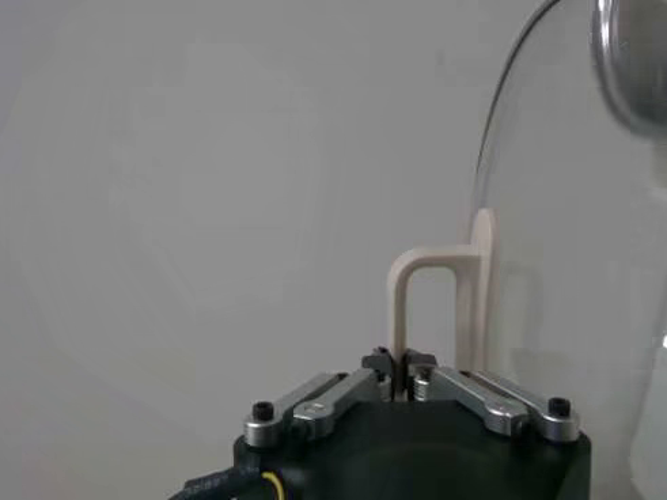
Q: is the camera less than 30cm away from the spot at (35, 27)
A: No.
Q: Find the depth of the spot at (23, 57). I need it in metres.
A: 0.599m.
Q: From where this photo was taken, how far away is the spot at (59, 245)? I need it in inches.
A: 25.6in.
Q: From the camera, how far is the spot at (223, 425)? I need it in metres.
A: 0.672m.
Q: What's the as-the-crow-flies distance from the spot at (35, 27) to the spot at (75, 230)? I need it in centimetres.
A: 25.4cm.
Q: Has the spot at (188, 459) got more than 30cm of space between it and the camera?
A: Yes.
